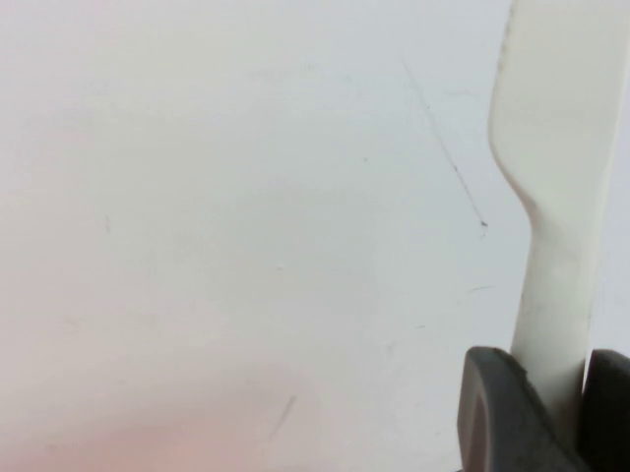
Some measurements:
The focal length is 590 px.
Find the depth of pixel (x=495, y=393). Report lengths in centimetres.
Pixel (x=495, y=393) sits about 9.2 cm away.
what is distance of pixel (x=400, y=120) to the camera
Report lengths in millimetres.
It's about 292 mm away.
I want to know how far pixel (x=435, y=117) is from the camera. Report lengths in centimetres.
Estimated at 29.8 cm.
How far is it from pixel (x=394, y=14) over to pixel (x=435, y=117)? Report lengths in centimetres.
It comes to 5.4 cm.
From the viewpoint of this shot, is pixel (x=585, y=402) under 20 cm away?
Yes
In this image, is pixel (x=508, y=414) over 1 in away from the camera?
Yes
